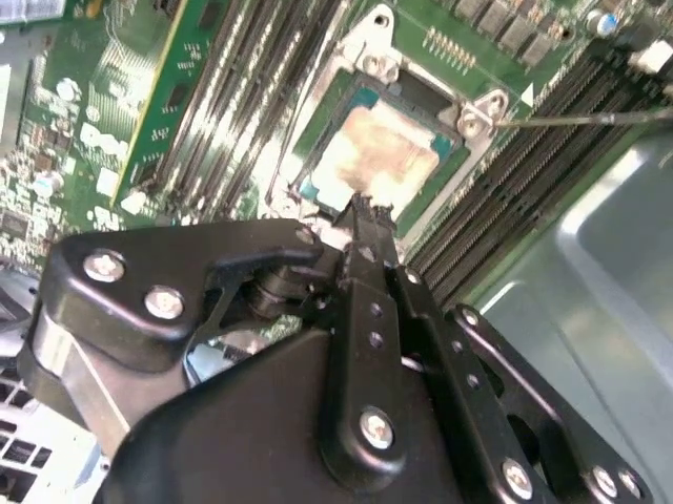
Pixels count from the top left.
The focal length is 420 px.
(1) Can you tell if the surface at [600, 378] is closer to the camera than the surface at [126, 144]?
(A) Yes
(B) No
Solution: (A)
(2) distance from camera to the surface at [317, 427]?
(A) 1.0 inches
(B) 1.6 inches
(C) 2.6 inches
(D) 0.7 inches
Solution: (C)
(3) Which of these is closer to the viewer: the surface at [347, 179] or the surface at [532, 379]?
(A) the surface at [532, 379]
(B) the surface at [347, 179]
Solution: (A)
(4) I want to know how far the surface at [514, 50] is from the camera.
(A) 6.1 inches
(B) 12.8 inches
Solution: (A)
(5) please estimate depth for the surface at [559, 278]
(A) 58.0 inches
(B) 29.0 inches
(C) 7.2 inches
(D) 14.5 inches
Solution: (C)
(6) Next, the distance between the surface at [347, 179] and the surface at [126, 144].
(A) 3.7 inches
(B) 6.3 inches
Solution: (A)
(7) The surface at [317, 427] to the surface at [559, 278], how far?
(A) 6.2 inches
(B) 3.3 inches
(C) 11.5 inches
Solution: (A)
